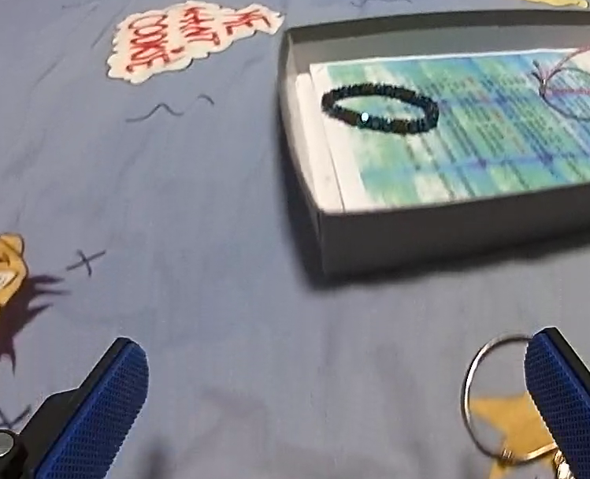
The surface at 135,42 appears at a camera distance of 370 millimeters.
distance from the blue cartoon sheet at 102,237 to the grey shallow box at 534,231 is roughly 199 millimeters
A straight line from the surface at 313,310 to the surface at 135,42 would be 300 millimeters long.
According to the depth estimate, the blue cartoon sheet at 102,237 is 226 millimeters from the camera.
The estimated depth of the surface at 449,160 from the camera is 241 millimeters.
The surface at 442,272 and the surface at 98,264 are 153 millimeters apart.
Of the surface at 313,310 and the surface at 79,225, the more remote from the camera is the surface at 79,225.
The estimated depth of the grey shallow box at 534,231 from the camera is 186 millimeters.
